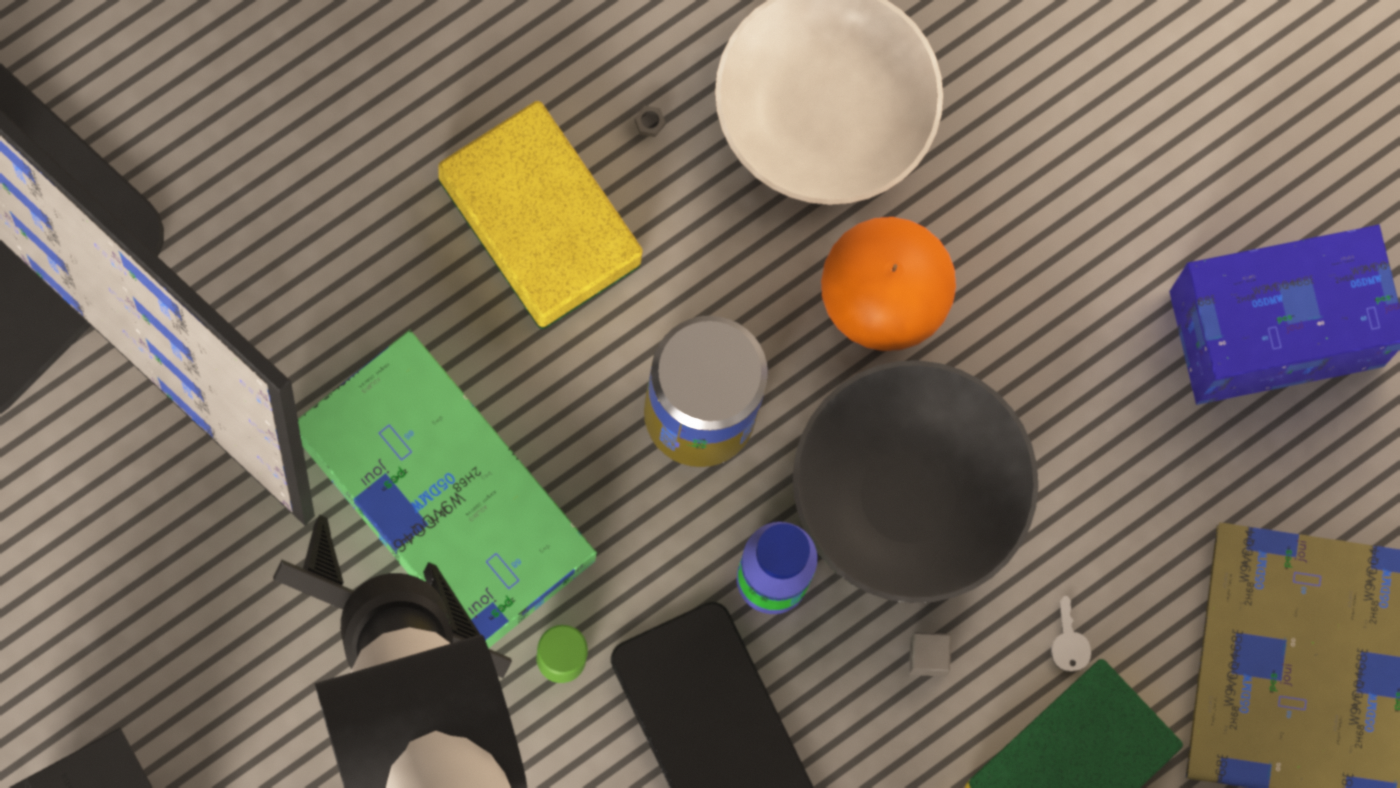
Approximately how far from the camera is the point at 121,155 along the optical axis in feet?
9.366

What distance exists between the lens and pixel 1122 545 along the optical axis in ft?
9.304

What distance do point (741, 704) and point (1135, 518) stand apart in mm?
259

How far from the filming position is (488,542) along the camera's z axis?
9.131ft

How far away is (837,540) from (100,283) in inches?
20.13

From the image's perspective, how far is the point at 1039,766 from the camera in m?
2.779

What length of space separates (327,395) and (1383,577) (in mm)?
628

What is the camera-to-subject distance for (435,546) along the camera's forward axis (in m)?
2.781

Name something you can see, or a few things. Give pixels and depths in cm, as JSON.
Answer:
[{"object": "box", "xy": [444, 487], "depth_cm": 278.8}, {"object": "cylinder", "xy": [562, 653], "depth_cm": 277.1}]

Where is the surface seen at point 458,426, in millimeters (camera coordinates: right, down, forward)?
(-140, 19, 2796)

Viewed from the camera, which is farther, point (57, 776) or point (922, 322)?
point (922, 322)

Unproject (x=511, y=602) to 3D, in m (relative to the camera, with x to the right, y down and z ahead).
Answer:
(-0.109, 0.120, 2.777)

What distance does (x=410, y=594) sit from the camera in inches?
96.95

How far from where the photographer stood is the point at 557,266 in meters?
2.817

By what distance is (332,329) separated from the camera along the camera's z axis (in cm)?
284.0

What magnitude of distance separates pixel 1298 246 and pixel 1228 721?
280mm
